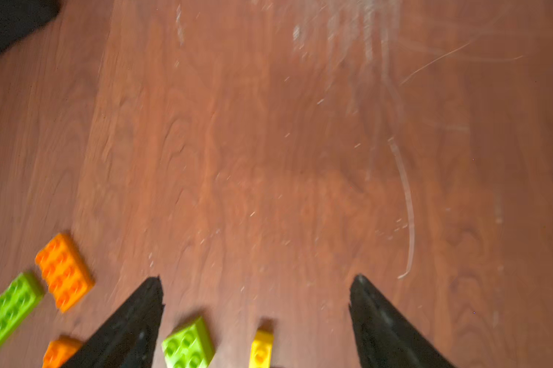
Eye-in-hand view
[request] Which way should the camera pan to bring the lime-green brick @ (22, 296) to the centre of the view, left or right?
[reply] Left
[request] From the viewpoint of someone looking back toward the camera, is the orange brick @ (63, 269) on their left or right?
[reply] Right
